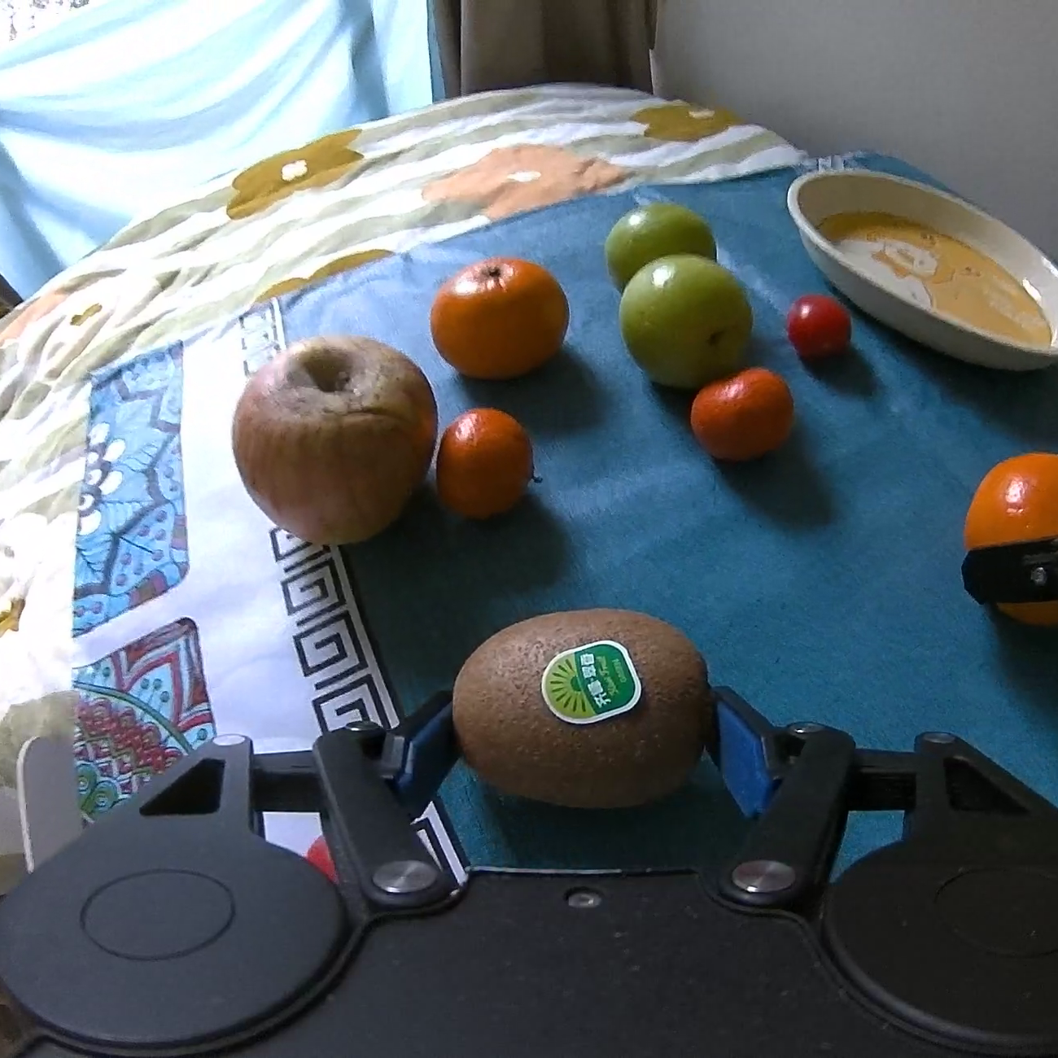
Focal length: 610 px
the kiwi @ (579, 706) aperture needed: 6 cm
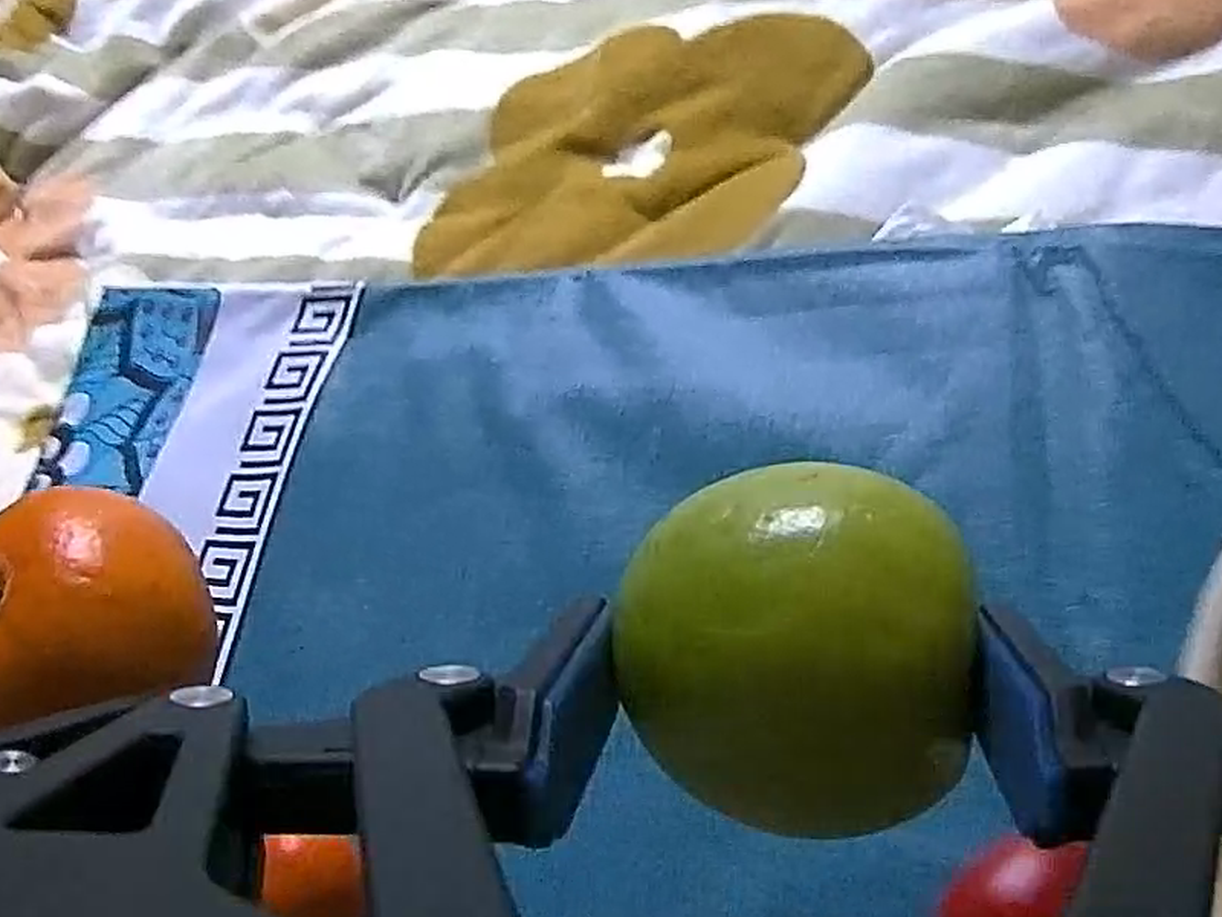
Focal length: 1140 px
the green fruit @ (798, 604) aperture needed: 4 cm
